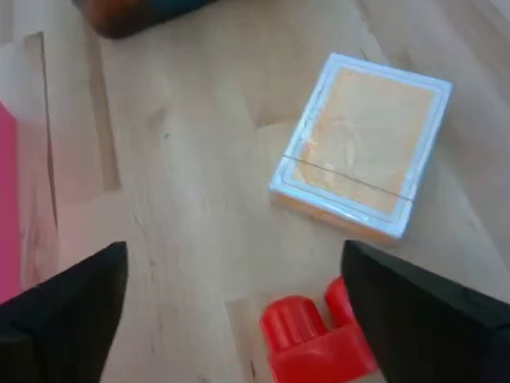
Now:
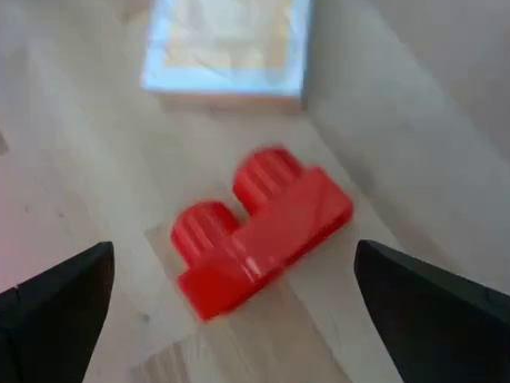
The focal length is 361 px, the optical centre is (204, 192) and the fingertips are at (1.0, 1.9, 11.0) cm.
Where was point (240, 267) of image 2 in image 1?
[326, 370]
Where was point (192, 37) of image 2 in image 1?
[324, 164]
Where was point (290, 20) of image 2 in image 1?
[405, 182]
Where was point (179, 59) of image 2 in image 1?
[308, 177]
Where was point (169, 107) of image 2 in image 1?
[277, 204]
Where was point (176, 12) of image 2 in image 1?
[313, 139]
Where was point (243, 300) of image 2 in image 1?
out of view
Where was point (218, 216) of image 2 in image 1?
[309, 315]
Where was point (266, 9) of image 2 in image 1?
[388, 168]
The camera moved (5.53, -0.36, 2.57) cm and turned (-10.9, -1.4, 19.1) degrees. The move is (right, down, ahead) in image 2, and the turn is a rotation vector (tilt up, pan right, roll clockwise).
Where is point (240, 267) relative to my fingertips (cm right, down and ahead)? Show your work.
Match in image 1: (326, 370)
Lens distortion: small
Without the rotation = (326, 370) rotated by (10.9, 1.4, -19.1) degrees = (366, 246)
Parallax in x = 366 - 240 = 126 px
Pixels from centre = 366 - 204 = 162 px
Depth = (focal length * move right - pixels from centre * move ahead) / parallax = (361 * 5.53 - 162 * 2.57) / 126 = (1996.33 - 416.34) / 126 = 1579.99 / 126 = 12.5 cm
Right of the camera = (x - centre x) * depth / focal length = (240 - 204) * 12.5 / 361 = 1.2 cm
Down from the camera = (y - centre y) * depth / focal length = (267 - 192) * 12.5 / 361 = 2.6 cm
From the fingertips = (right, down, depth) - fingertips = (1.2, 2.6, 12.5) - (1.0, 1.9, 11.0) = (0.2, 0.7, 1.5) cm
Would the fingertips close on that exact spot? maybe
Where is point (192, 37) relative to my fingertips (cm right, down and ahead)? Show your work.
Match in image 1: (324, 164)
Lens distortion: small
Without the rotation = (324, 164) rotated by (10.9, 1.4, -19.1) degrees = (311, 52)
Parallax in x = 311 - 192 = 119 px
Pixels from centre = 311 - 204 = 107 px
Depth = (focal length * move right - pixels from centre * move ahead) / parallax = (361 * 5.53 - 107 * 2.57) / 119 = (1996.33 - 274.99) / 119 = 1721.34 / 119 = 14.5 cm
Right of the camera = (x - centre x) * depth / focal length = (192 - 204) * 14.5 / 361 = -0.5 cm
Down from the camera = (y - centre y) * depth / focal length = (37 - 192) * 14.5 / 361 = -6.2 cm
From the fingertips = (right, down, depth) - fingertips = (-0.5, -6.2, 14.5) - (1.0, 1.9, 11.0) = (-1.5, -8.1, 3.5) cm
Would the fingertips close on that exact spot? no
